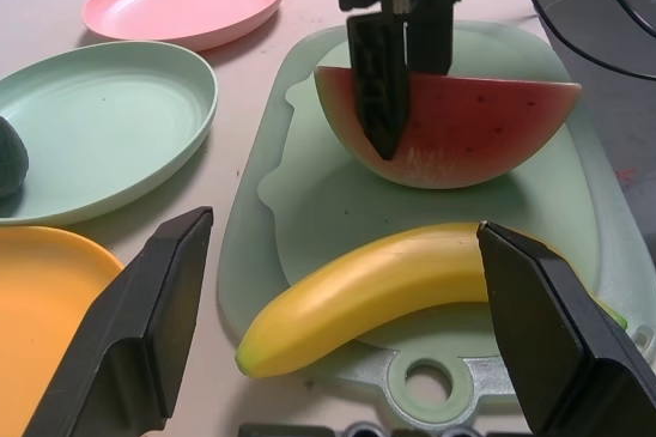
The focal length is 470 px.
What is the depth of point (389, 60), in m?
0.220
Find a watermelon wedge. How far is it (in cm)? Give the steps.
Pixel: (450, 127)
Edges: (440, 188), (448, 77)
Span in the image = √((448 - 440)² + (188 - 77)²) = 111 px
True span ≈ 6.1 cm
Distance from the camera = focal length × true span / span in the image = 470 × 6.1 / 111 = 25.8 cm
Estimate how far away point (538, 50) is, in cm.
36.2
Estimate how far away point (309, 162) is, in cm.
30.0
